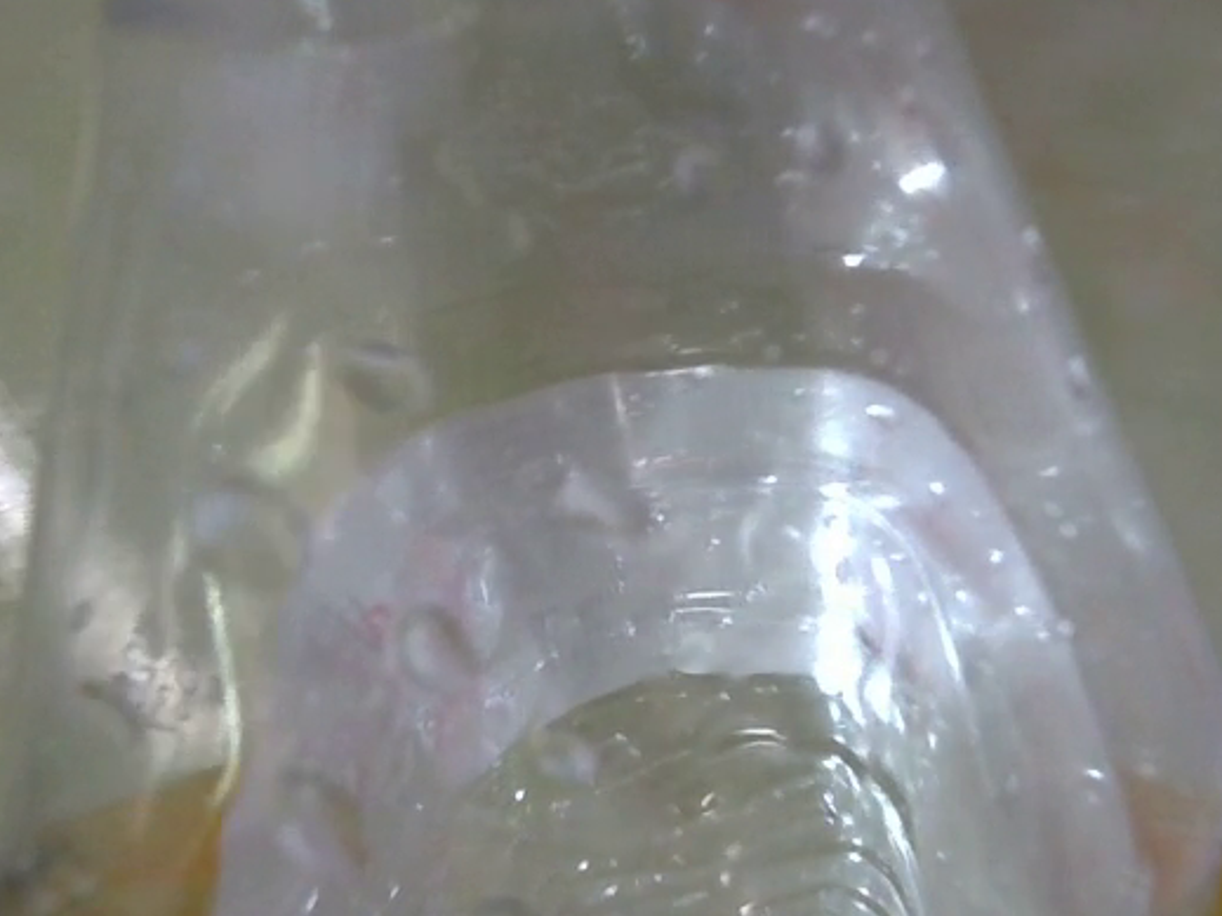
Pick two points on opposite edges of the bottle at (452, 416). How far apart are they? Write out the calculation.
Real size ≈ 20.1 cm
Edges: (55, 416), (1110, 416)
Apparent size = 1110 - 55 = 1055 px
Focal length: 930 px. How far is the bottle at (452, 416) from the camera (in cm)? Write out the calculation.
Depth = focal length × real size / apparent size = 930 × 20.1 / 1055 = 17.7 cm
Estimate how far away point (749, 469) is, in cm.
17.5
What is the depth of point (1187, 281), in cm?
19.9
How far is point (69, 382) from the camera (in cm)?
12.5
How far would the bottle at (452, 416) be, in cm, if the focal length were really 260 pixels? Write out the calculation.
Depth = focal length × real size / apparent size = 260 × 20.1 / 1055 = 5.0 cm
